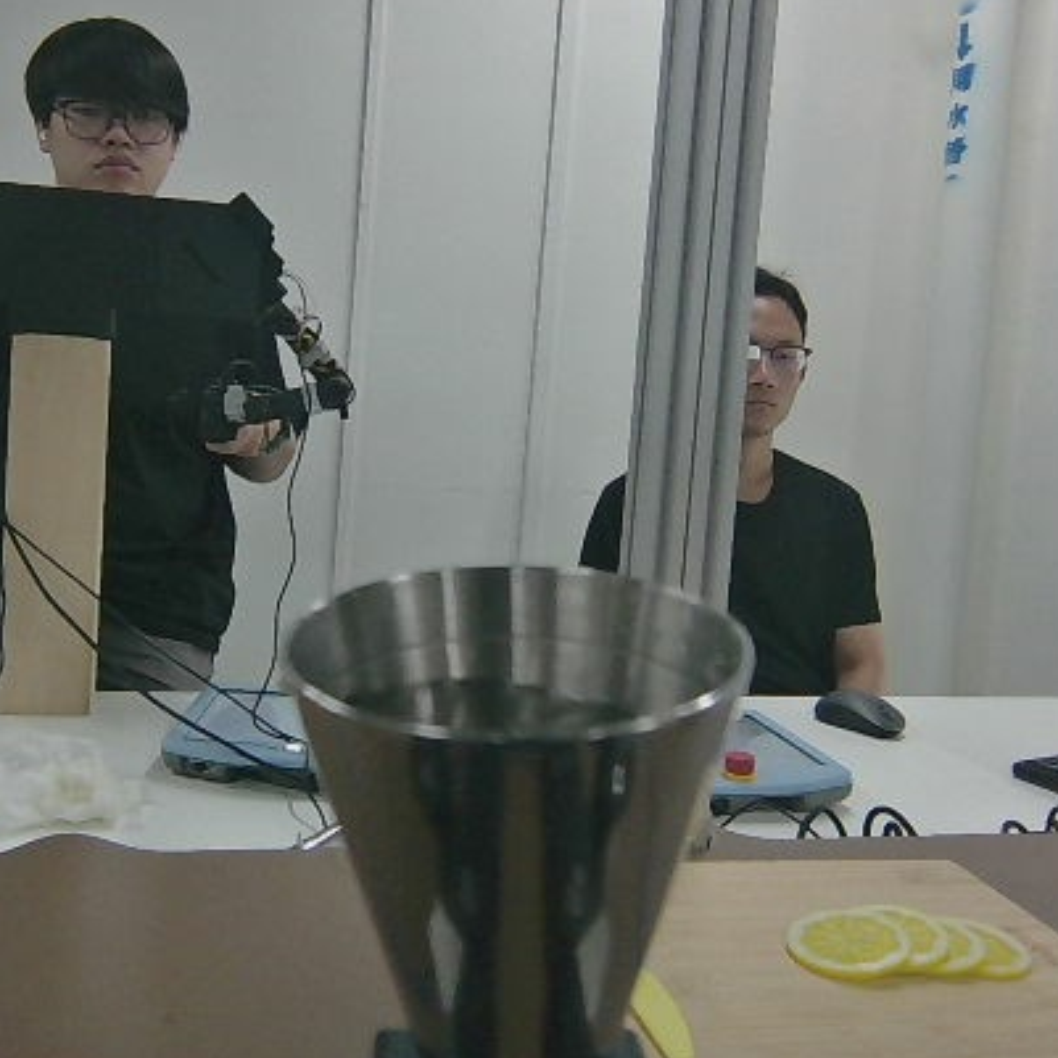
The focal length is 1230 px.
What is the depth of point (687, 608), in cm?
14.4
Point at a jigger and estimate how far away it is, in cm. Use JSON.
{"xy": [534, 850], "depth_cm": 11.5}
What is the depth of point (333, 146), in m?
2.574
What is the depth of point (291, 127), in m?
2.550
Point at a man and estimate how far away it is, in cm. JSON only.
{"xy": [803, 568], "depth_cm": 189.0}
